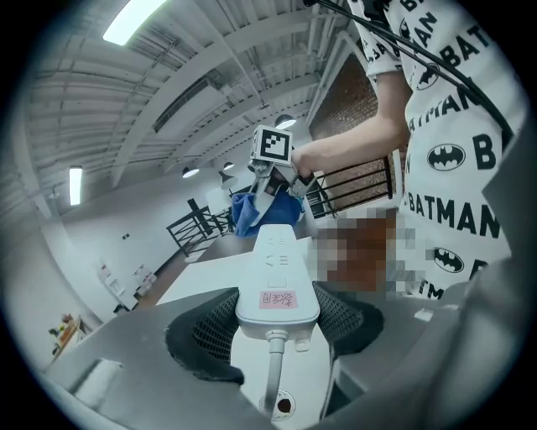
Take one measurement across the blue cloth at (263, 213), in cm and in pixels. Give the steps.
Physical span ≈ 14.3 cm
Endpoints: (232, 215), (300, 211)
Span in the image = √((300 − 232)² + (215 − 211)²) = 68 px
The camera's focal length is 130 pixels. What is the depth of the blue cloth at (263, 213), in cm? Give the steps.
Depth = focal length × physical span ÷ span in the image = 130 × 14.3 ÷ 68 = 27.3 cm
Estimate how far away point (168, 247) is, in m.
3.18
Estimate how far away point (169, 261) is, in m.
3.08
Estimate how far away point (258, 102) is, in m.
2.46
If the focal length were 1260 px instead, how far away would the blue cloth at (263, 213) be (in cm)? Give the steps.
Depth = focal length × physical span ÷ span in the image = 1260 × 14.3 ÷ 68 = 265.0 cm
